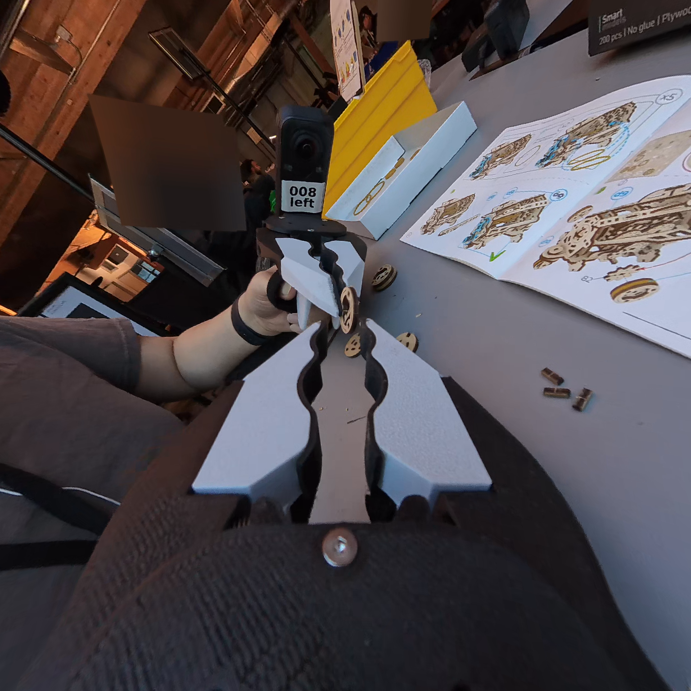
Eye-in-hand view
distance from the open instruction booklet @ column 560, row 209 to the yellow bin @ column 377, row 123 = 41 centimeters
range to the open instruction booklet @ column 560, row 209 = 17 centimeters
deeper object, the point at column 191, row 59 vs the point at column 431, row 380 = the point at column 191, row 59
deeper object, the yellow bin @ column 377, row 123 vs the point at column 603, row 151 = the yellow bin @ column 377, row 123
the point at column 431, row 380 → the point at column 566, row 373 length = 7 centimeters
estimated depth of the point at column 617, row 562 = 8 centimeters
